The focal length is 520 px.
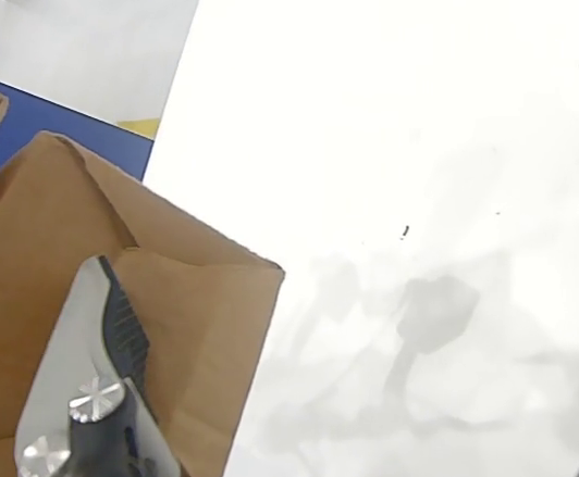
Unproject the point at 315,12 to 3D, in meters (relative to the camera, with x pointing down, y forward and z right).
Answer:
(-0.241, 0.560, 0.032)

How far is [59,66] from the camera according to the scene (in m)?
4.03

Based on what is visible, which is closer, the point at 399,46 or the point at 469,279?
the point at 469,279

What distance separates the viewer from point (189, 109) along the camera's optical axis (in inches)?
28.12

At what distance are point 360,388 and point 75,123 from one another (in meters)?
1.33

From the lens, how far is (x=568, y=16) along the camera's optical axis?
33.7 centimetres

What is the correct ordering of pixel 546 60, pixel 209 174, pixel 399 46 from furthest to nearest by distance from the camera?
pixel 209 174 → pixel 399 46 → pixel 546 60

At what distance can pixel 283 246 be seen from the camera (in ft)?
1.63

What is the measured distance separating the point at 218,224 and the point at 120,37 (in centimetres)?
299.9

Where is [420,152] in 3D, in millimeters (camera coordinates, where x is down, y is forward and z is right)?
(-66, 404, 107)

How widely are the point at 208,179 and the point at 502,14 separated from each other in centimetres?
37.1

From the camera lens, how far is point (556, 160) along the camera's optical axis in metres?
0.32

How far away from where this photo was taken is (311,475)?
40.2 cm

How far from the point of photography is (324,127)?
0.50 m

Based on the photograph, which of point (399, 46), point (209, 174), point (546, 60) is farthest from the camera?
point (209, 174)

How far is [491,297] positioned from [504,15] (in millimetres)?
215

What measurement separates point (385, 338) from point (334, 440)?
88mm

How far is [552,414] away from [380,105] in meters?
0.28

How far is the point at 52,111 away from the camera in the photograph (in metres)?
1.46

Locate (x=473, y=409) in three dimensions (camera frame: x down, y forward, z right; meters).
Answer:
(0.109, 0.319, 0.118)

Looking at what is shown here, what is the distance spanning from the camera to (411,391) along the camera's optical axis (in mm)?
356
